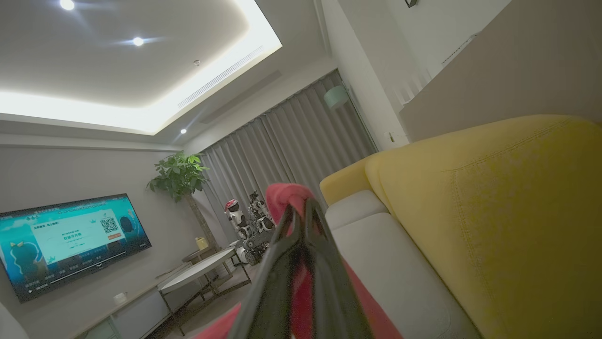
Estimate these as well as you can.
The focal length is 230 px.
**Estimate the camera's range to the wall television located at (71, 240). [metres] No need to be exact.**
2.0 m.

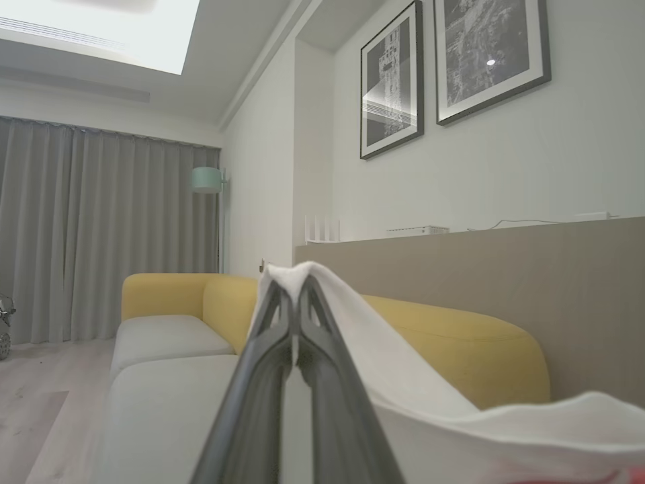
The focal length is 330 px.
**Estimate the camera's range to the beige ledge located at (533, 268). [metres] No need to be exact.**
0.8 m.

